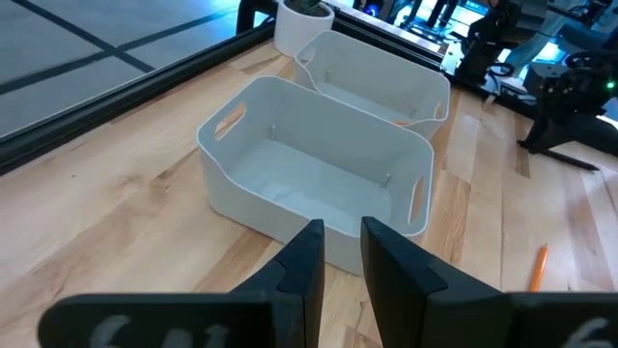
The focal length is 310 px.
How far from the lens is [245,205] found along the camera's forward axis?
0.885 feet

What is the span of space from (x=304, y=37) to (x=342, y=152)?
26.0 centimetres

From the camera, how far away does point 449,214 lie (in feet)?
1.217

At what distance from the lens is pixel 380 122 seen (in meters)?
0.328

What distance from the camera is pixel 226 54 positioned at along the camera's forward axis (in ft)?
1.581

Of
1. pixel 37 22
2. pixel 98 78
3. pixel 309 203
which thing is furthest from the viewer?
pixel 37 22

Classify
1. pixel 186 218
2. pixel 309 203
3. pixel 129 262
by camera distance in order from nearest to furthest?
1. pixel 129 262
2. pixel 186 218
3. pixel 309 203

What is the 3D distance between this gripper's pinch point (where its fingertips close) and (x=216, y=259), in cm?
18.6

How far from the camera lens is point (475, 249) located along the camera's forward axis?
1.122 ft

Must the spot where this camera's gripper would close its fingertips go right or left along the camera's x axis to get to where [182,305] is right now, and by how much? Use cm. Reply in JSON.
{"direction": "left", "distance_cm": 2.5}

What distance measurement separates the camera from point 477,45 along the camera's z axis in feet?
1.939

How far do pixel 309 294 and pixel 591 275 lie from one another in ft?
1.466

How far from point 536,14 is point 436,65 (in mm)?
174

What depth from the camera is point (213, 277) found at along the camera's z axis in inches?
9.95

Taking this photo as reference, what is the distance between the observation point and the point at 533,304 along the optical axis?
35 mm

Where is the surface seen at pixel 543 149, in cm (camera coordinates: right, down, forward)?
(37.7, -4.6, 50.6)

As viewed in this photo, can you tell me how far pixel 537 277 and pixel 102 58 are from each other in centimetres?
216.4

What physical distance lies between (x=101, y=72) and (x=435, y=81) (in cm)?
184.4

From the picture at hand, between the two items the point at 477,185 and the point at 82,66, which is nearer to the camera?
the point at 477,185

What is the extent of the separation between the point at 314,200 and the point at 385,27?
56.6 centimetres

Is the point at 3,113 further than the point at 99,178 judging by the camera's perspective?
Yes

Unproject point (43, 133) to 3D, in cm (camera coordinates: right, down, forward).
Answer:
(-25.2, -4.1, 29.1)

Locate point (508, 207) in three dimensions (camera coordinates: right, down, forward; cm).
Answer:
(25.7, 3.9, 40.7)

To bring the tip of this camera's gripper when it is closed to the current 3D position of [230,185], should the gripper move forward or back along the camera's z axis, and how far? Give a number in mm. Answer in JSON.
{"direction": "forward", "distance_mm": 149}

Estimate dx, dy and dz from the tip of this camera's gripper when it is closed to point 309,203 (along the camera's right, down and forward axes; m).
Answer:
(-0.013, 0.008, 0.219)

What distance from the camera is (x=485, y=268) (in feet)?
1.073

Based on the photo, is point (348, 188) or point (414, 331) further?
point (348, 188)
